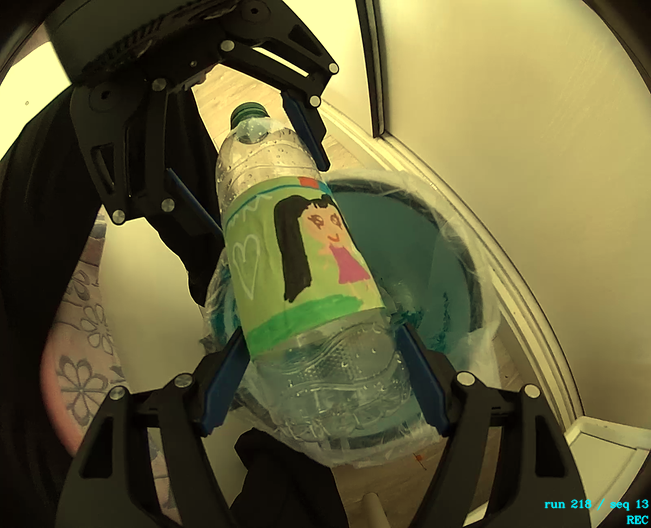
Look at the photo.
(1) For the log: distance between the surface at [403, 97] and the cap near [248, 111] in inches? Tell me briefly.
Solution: I get 13.6 inches.
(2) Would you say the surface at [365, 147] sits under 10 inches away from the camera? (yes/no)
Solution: no
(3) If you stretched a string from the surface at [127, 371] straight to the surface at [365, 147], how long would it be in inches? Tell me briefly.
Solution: It's about 25.7 inches.
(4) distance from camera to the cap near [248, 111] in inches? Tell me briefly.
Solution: Somewhere near 6.4 inches.
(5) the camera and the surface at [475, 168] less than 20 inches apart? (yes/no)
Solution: yes
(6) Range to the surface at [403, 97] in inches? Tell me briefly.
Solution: It's roughly 14.2 inches from the lens.
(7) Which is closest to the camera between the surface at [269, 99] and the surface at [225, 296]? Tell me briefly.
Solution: The surface at [225, 296] is closer.
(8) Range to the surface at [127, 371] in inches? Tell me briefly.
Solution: Somewhere near 10.0 inches.
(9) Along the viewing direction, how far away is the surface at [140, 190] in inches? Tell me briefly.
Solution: The depth is 4.3 inches.
